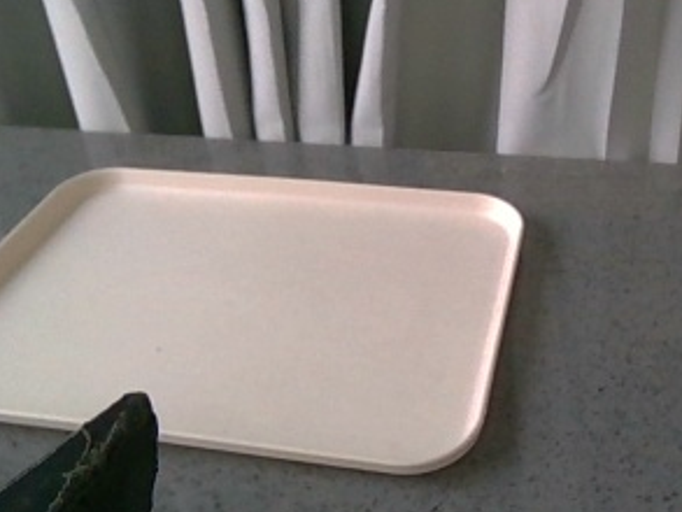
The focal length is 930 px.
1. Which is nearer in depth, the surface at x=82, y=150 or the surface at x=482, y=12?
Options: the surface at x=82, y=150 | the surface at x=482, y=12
the surface at x=482, y=12
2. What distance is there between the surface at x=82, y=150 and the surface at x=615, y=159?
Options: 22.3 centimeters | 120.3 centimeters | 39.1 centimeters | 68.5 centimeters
39.1 centimeters
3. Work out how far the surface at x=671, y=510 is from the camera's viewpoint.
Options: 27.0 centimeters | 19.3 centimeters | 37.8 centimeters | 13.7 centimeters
37.8 centimeters
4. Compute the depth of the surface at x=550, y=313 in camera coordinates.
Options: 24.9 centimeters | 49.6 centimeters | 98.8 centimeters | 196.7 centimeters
49.6 centimeters
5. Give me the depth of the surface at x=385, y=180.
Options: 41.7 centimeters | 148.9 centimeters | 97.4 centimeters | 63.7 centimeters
63.7 centimeters
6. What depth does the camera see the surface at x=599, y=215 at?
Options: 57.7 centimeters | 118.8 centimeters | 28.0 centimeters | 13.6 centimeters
57.7 centimeters
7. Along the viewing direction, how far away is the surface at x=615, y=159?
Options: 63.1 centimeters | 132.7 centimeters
63.1 centimeters
